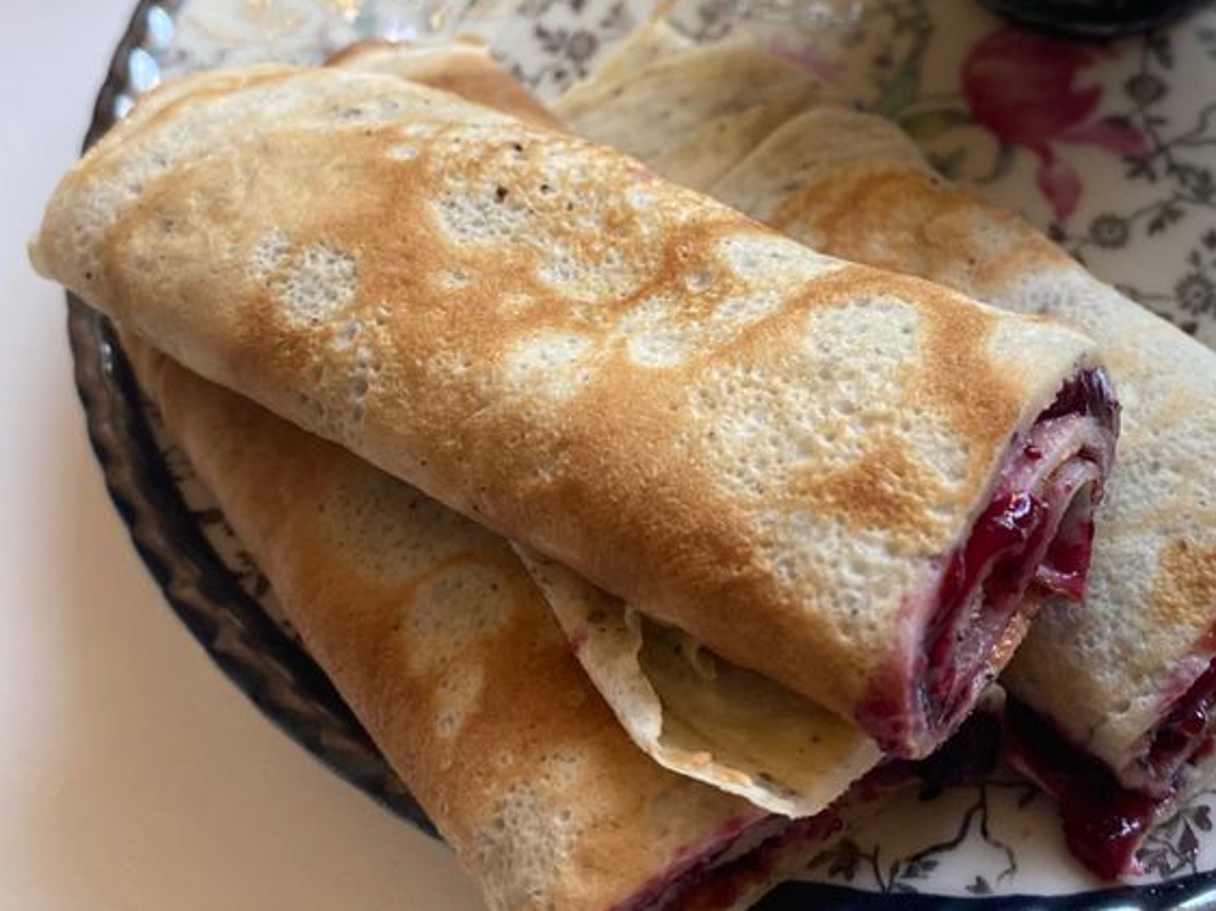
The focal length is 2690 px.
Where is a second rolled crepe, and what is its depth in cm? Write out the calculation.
Position in the image: (615, 371)
Edges: (87, 154), (1082, 570)
Size in pixels = sqrt((1082 - 87)^2 + (570 - 154)^2) = 1078 px
True size: about 12.0 cm
Distance from the camera = focal length * true size / size in pixels = 2690 * 12.0 / 1078 = 29.9 cm
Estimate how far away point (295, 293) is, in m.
0.313
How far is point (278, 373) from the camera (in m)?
0.312
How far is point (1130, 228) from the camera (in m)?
0.355
